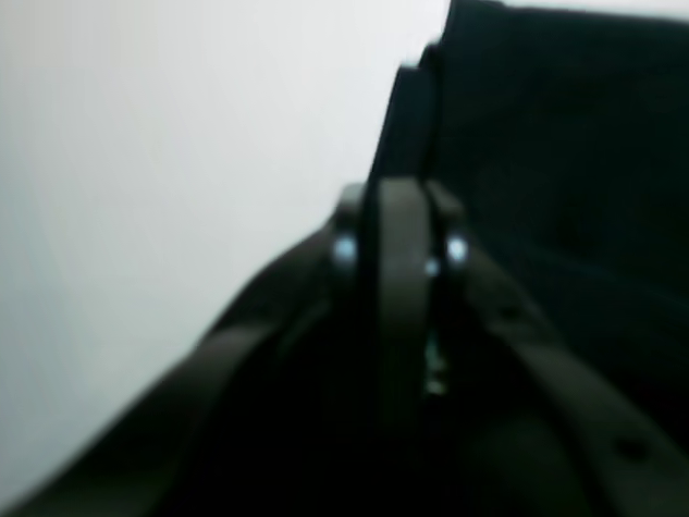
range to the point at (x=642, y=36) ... 19.4 cm
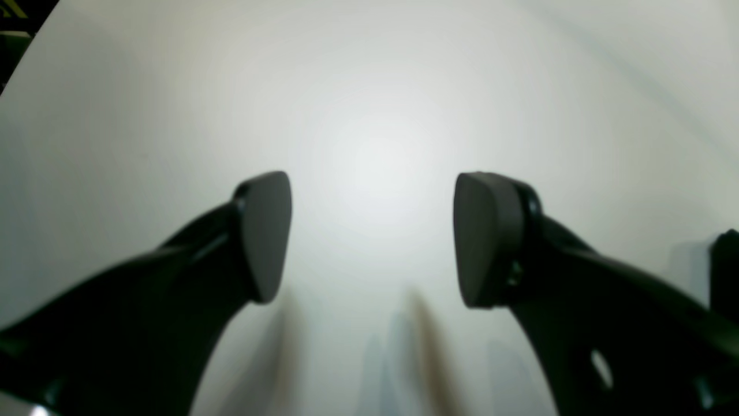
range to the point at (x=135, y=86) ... 22.7 cm
